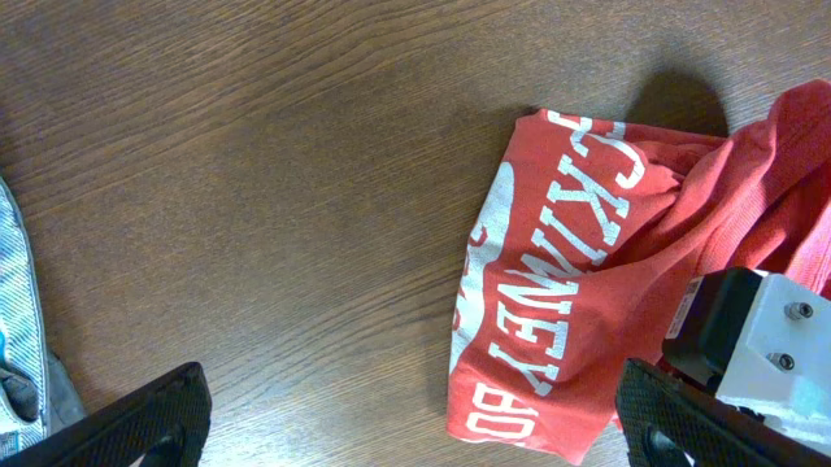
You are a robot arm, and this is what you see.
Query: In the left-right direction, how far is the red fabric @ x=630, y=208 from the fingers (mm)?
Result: Right 119 millimeters.
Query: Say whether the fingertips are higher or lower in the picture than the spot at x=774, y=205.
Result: Lower.
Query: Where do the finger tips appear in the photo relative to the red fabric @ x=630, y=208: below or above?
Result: Below.
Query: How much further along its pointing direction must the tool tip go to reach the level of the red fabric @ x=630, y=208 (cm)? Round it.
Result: 15 centimeters.
